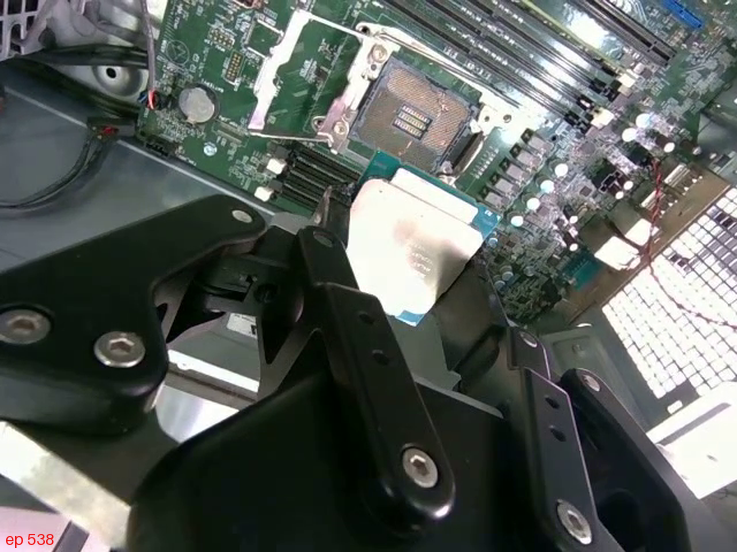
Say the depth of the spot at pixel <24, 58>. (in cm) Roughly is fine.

The camera is 26 centimetres from the spot at pixel <24, 58>.

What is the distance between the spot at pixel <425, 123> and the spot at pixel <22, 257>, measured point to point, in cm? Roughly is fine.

They're about 21 centimetres apart.

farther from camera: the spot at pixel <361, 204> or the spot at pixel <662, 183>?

I'd go with the spot at pixel <662, 183>.

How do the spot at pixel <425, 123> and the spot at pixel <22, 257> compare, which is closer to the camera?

The spot at pixel <22, 257>.

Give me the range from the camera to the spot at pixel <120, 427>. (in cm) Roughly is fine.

Looks like 6 centimetres.

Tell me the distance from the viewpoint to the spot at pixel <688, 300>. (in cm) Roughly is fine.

The depth is 24 centimetres.

